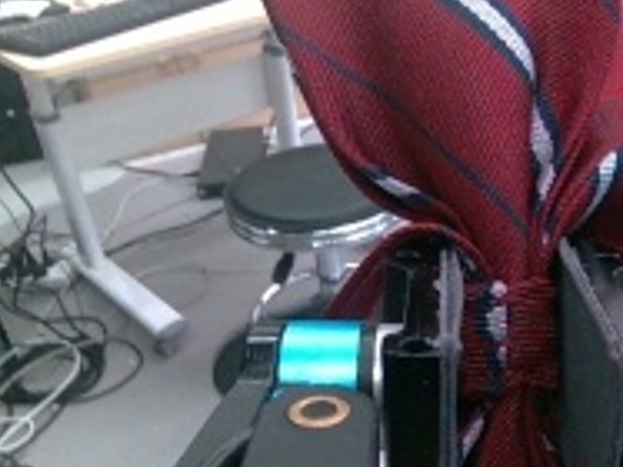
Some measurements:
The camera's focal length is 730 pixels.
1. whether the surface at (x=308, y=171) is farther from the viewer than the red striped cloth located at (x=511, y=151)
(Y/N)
Y
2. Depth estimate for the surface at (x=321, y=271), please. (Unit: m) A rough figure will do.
1.41 m
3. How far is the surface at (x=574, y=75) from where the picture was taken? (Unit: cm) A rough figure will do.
9 cm
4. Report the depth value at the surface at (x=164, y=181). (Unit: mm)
2381 mm
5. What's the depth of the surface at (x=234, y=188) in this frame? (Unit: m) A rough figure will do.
1.24 m
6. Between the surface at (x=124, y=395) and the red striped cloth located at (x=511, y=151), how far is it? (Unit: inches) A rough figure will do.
59 in
